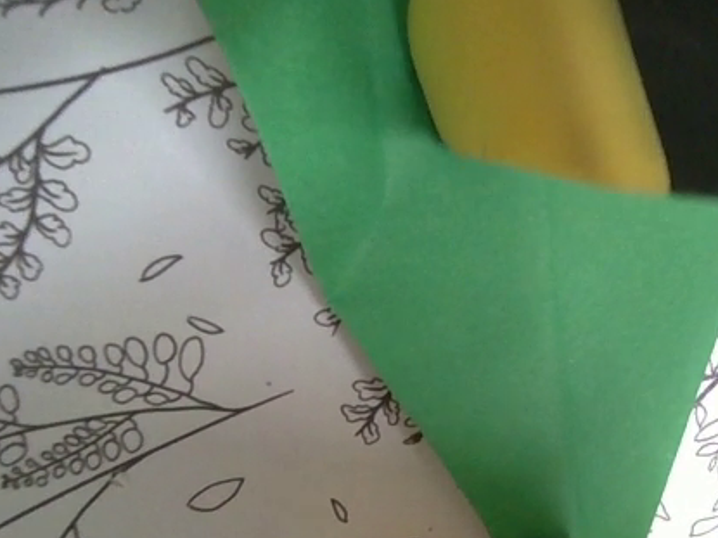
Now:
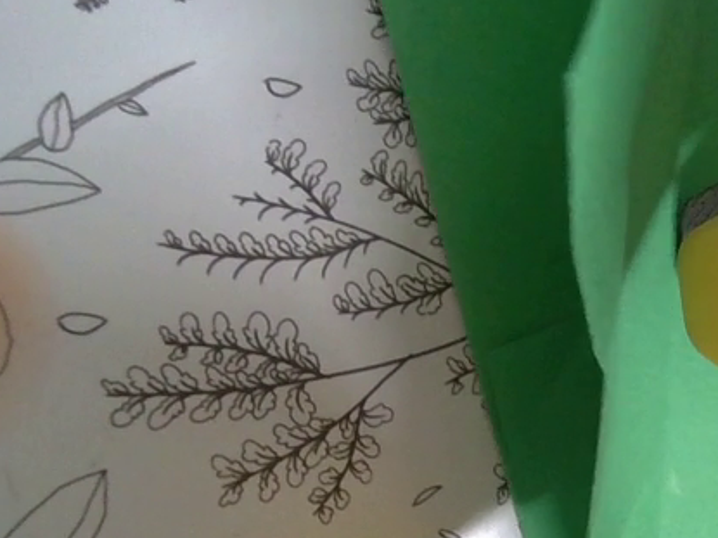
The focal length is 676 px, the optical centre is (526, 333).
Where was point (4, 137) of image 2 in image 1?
out of view
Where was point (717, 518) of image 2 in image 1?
[644, 324]
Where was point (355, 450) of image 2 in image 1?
[42, 200]
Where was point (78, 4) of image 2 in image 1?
out of view
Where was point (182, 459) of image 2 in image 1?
out of view
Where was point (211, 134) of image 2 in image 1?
out of view
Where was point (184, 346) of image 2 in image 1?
out of view
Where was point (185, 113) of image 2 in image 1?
out of view
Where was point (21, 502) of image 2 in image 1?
out of view
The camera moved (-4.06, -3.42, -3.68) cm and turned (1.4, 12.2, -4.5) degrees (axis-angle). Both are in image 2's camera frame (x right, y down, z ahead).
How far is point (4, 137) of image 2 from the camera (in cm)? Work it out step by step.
Same point in image 1: out of view, so can't triangulate
Estimated depth ≈ 7.4 cm
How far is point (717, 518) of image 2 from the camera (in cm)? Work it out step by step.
Same point in image 1: (644, 324)
Lens distortion: small
Without the rotation = (644, 324) rotated by (-1.4, -12.2, 4.5) degrees = (499, 344)
Shift in x = 499 - 717 = -218 px
Pixels from centre = 499 - 526 = -27 px
Depth = (focal length × move right - pixels from centre × move ahead) / shift = (676 × (-4.06) - (-27) × (-3.68)) / (-218) = (-2744.56 - 99.36) / (-218) = -2843.92 / (-218) = 13.0 cm
